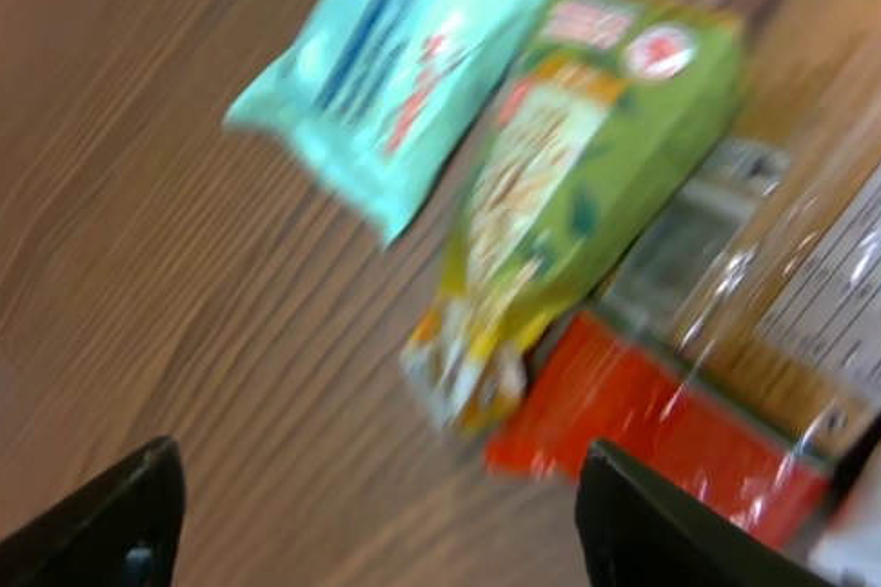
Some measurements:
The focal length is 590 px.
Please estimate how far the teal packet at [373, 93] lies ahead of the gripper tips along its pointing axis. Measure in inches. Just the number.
5.4
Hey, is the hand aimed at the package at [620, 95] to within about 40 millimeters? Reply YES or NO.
NO
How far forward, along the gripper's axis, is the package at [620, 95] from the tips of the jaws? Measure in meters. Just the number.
0.083
